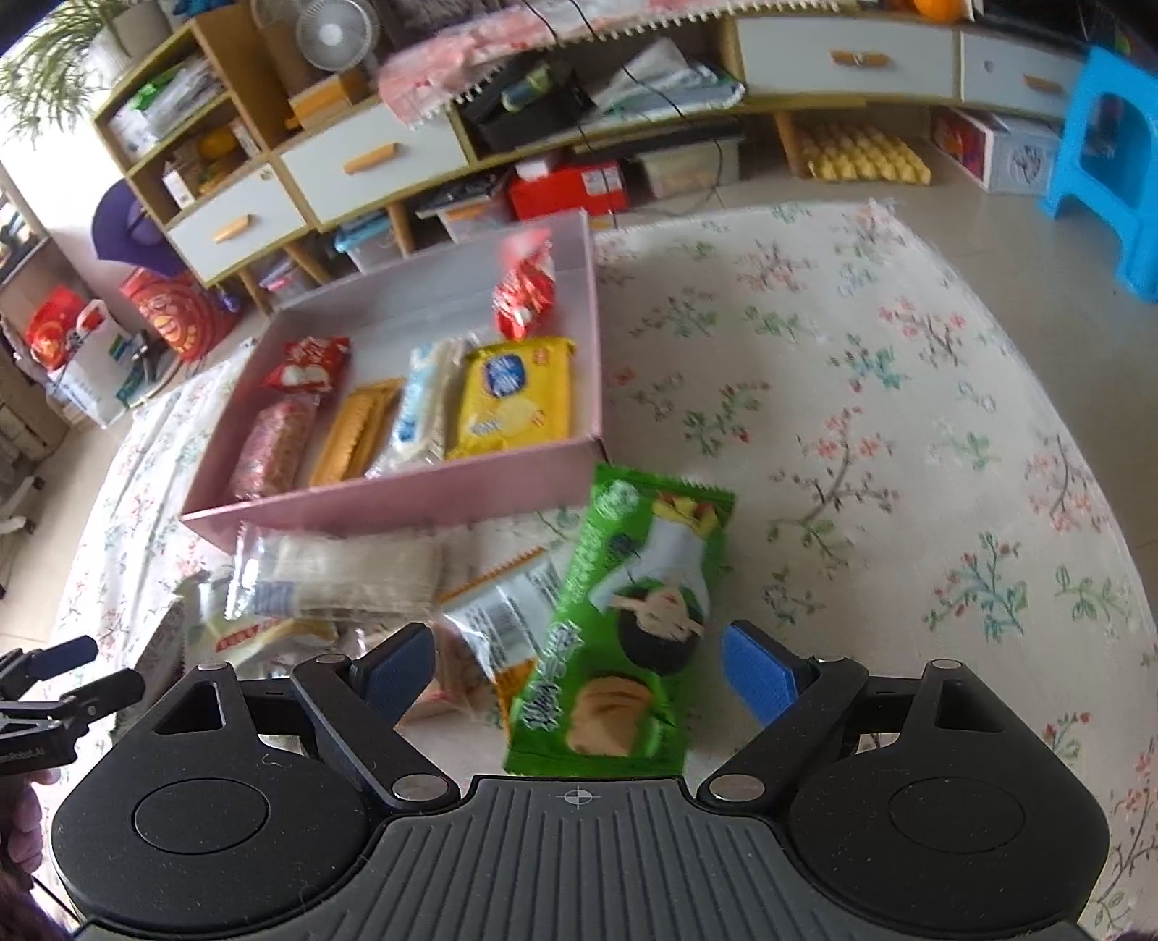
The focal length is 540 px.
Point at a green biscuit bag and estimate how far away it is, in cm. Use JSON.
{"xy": [601, 707], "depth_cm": 15.5}
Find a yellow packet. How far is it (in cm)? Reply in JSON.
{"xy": [516, 397], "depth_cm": 26.0}
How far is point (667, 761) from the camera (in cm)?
15.2
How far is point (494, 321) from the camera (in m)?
0.341
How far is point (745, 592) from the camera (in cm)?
20.1
